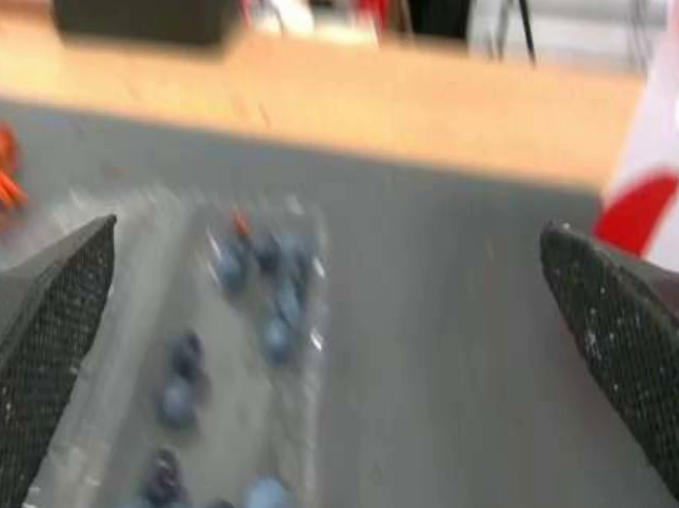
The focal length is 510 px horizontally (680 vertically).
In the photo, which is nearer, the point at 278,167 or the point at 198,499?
the point at 198,499

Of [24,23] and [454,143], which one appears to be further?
[24,23]

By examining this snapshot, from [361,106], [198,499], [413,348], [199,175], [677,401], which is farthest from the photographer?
[361,106]

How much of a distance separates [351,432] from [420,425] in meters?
0.04

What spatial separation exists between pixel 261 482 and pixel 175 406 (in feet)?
0.20

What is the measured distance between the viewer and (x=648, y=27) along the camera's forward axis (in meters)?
2.62

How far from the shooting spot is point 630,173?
0.31m

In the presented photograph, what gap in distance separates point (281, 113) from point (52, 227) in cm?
24.1

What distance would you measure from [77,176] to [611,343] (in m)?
0.43

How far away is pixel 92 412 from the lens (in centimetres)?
26.9

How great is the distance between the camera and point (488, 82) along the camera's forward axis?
0.60 m

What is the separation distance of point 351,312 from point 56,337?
258 mm

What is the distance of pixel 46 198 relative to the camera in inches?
15.47

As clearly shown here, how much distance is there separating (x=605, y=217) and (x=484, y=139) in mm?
189

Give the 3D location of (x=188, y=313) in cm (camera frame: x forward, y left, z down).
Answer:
(32.4, 9.9, 3.0)

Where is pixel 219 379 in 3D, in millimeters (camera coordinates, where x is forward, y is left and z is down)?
(293, 70, 55)

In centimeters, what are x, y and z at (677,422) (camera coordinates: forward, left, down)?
(8.8, -5.3, 2.0)

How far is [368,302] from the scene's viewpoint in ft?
1.13

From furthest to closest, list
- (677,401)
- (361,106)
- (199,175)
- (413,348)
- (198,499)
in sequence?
1. (361,106)
2. (199,175)
3. (413,348)
4. (198,499)
5. (677,401)

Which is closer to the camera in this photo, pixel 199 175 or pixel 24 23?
pixel 199 175

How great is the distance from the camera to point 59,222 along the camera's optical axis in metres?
0.37

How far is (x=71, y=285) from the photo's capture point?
0.09 metres

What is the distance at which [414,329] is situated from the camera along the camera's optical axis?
33.1 cm
